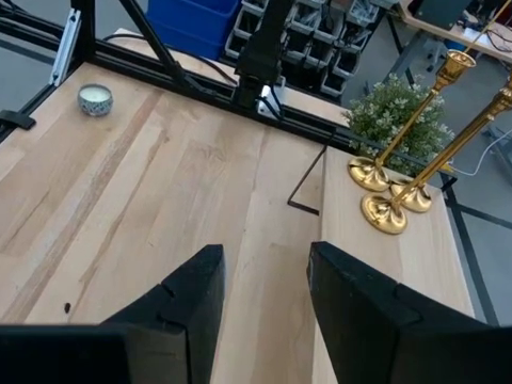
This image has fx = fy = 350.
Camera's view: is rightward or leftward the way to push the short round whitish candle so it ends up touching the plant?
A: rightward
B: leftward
A
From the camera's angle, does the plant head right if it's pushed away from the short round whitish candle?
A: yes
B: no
A
